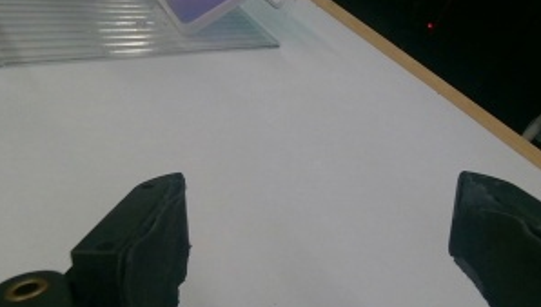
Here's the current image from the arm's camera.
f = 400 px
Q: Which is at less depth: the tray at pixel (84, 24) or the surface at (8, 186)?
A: surface at (8, 186)
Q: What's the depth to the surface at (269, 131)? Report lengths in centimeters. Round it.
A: 29
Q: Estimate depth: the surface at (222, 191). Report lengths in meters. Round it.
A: 0.23
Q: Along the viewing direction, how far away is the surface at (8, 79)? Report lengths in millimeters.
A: 252
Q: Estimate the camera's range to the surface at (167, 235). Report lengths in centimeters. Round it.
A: 8
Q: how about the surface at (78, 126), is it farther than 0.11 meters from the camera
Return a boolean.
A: true
